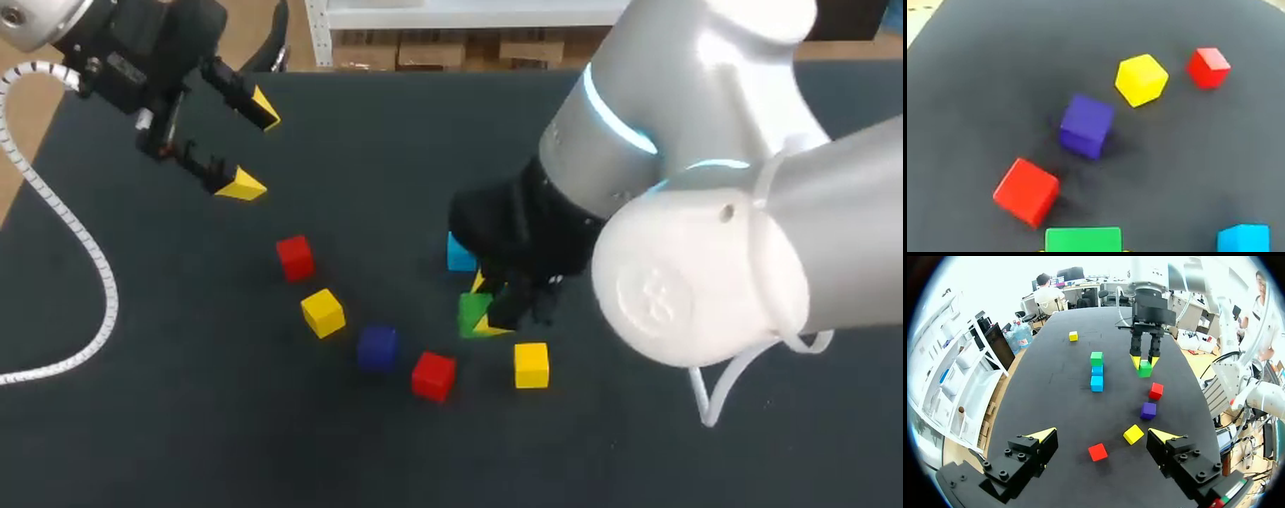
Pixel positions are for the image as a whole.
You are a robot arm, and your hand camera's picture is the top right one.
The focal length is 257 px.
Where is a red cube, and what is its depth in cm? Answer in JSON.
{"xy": [1026, 190], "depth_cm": 14.6}
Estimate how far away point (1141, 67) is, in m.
0.20
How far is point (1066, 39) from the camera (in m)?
0.25
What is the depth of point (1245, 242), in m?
0.14
